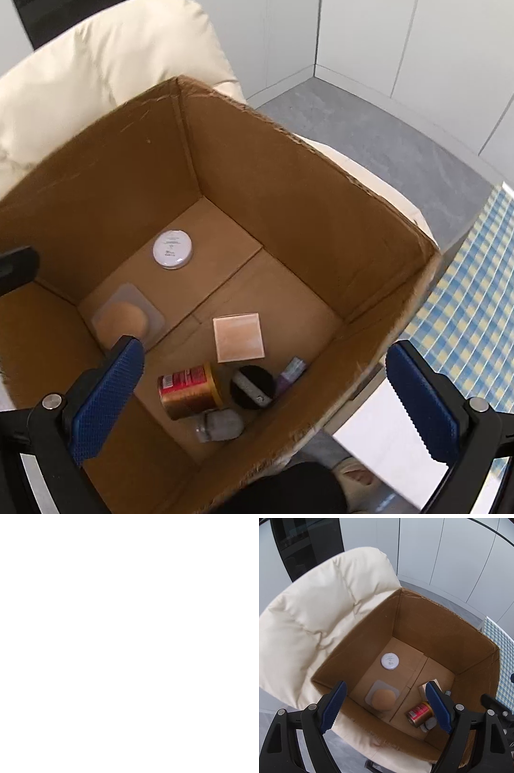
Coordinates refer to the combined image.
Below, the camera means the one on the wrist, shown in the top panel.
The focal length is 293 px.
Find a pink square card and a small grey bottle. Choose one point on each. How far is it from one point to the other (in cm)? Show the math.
Pink square card: at (239, 337), depth ≈ 30.8 cm
Small grey bottle: at (220, 424), depth ≈ 29.5 cm
Difference across the image ≈ 10.8 cm
Depth difference = 30.8 - 29.5 = 1.3 cm
Straight-line distance = √(difference across the image² + depth difference²) = √(10.8² + 1.3²) = 10.9 cm
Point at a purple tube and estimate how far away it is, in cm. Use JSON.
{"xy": [290, 372], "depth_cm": 31.8}
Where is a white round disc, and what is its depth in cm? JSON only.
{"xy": [173, 250], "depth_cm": 38.5}
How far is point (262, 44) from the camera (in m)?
0.916
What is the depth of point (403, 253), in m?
0.198
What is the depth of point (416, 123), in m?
1.084
